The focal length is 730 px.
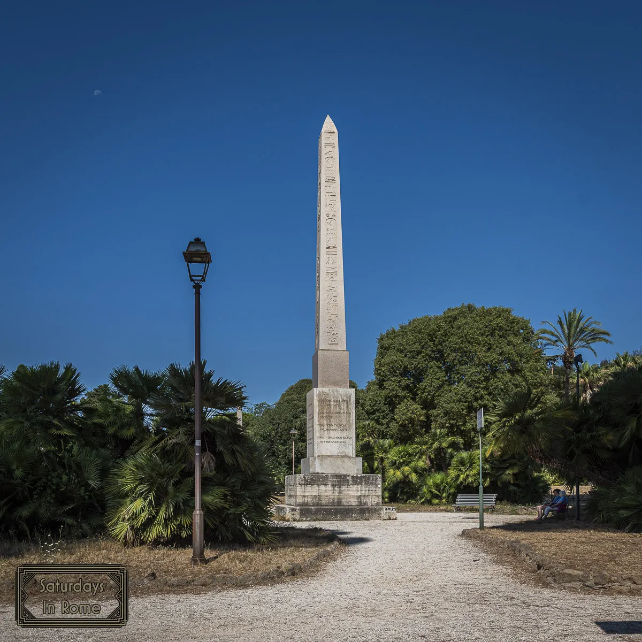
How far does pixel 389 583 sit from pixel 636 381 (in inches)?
314

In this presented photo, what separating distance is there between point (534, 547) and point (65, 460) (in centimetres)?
819

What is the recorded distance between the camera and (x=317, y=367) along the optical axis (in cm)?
2141

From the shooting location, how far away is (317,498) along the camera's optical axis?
20297 mm

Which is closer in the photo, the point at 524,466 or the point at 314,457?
the point at 314,457

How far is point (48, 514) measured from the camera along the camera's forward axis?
40.9 ft

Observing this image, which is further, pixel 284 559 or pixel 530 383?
pixel 530 383

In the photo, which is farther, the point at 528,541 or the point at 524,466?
the point at 524,466

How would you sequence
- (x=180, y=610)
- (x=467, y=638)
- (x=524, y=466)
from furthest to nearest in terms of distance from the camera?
1. (x=524, y=466)
2. (x=180, y=610)
3. (x=467, y=638)

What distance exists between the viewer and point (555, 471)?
17.3m

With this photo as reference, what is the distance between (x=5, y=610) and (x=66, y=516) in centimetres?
580

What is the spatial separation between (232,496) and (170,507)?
1178 millimetres

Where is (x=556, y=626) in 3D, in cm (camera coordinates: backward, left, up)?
(-627, -202, -262)

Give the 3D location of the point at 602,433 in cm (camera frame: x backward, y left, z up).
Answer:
(-1495, -578, -231)

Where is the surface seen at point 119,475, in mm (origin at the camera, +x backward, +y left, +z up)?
(-11688, 3237, -2474)

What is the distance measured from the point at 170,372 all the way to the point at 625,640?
8.33m

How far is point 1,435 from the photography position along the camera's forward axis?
12828 mm

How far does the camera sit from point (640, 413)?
14328mm

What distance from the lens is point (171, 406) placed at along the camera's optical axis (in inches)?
476

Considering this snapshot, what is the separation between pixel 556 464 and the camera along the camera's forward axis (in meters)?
15.1

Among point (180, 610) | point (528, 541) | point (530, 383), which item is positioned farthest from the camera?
point (530, 383)

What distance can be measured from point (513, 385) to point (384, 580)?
29.0 meters

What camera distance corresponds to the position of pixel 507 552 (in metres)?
11.4
